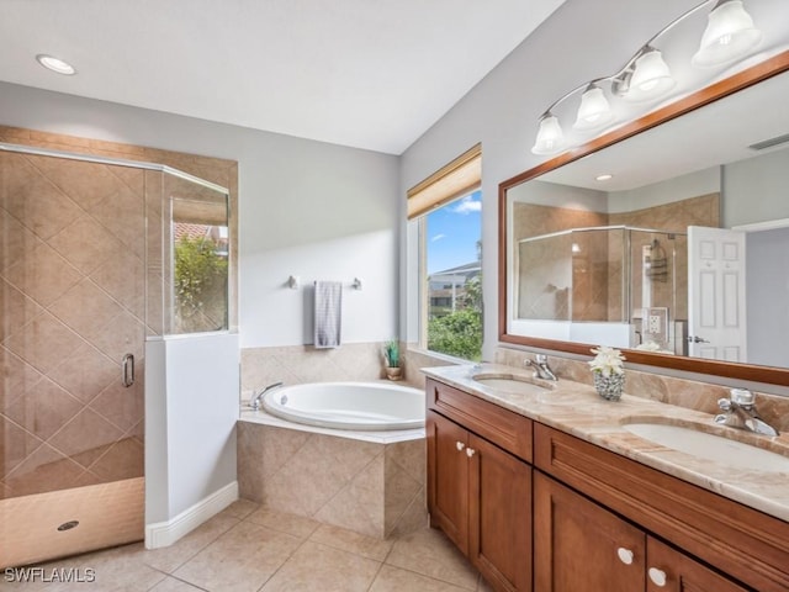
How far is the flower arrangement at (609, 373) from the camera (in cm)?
132.8
